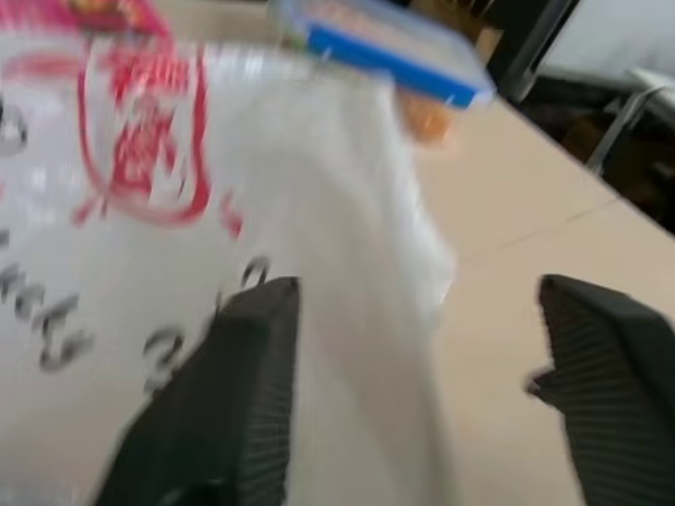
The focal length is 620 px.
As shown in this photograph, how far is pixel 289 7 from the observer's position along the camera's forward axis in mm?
496

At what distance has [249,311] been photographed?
3.17 inches

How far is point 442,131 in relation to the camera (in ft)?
1.858

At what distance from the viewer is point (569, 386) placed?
88mm

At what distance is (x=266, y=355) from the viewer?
7.2cm

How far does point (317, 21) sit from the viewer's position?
487mm

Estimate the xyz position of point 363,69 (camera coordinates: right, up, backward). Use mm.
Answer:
(21, 148, -497)

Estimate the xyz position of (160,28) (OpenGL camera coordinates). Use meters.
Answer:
(-0.120, 0.153, -0.423)

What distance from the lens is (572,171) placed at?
0.713m

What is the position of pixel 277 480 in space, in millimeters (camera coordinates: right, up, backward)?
(-7, -27, -74)

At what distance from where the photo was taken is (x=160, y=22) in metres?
0.430

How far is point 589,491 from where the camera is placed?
79 mm
